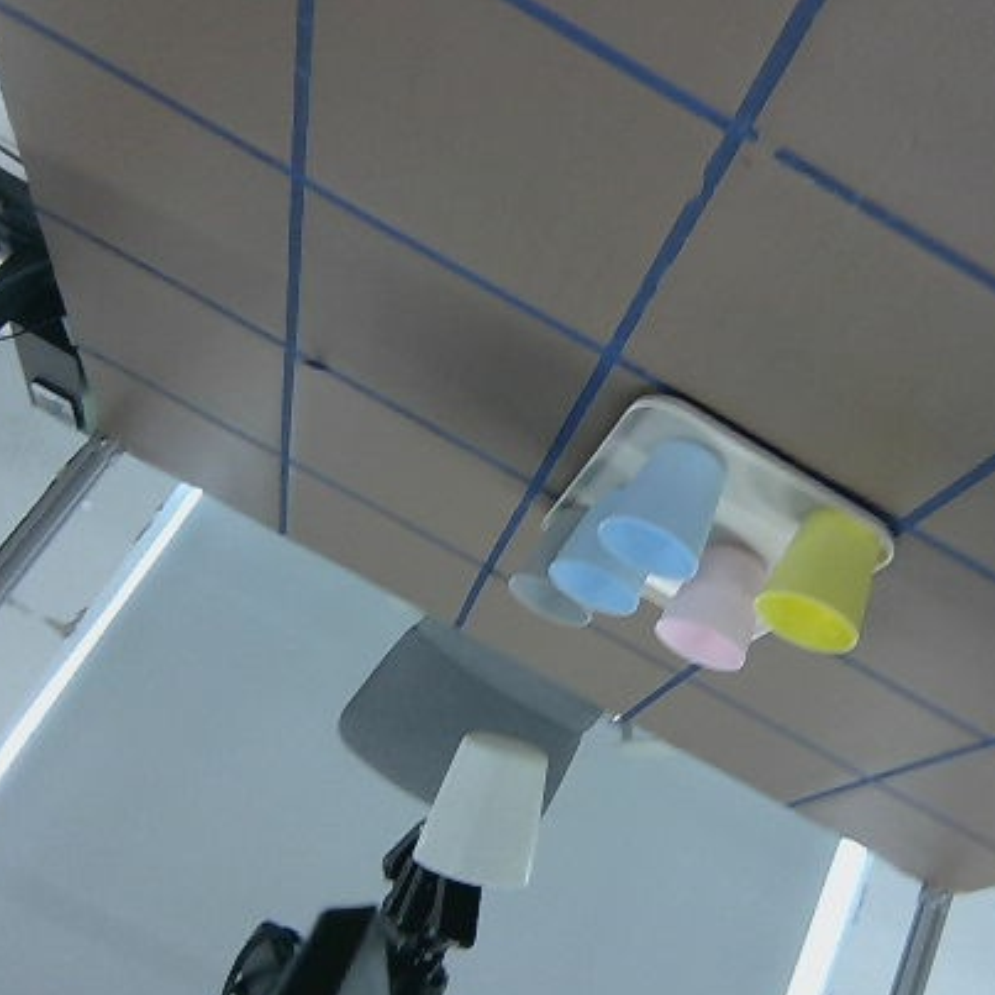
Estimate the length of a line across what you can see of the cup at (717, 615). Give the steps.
Actual size ≈ 10.4 cm
Edge pixels: (690, 660), (755, 555)
Size in pixels = sqrt((755 - 690)^2 + (660 - 555)^2) = 123 px
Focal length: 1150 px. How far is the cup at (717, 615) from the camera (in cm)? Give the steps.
Distance = focal length * actual size / size in pixels = 1150 * 10.4 / 123 = 97.2 cm
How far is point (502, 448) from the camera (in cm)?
97.3
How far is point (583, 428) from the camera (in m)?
0.886
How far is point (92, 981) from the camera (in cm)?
220.2
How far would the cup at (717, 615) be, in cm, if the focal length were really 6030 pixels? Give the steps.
Distance = focal length * actual size / size in pixels = 6030 * 10.4 / 123 = 509.9 cm
